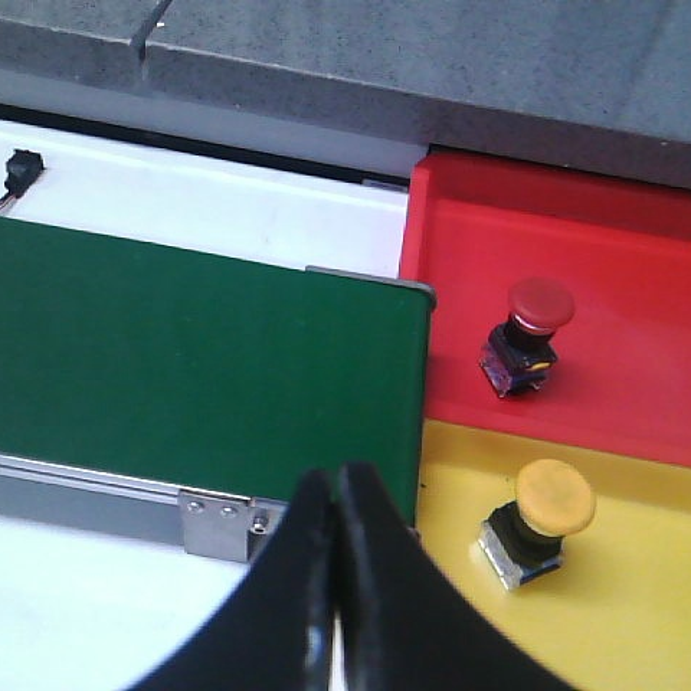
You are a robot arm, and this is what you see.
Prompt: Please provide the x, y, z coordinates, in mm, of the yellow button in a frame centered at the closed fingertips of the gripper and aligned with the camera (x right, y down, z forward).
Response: 102, 49, 218

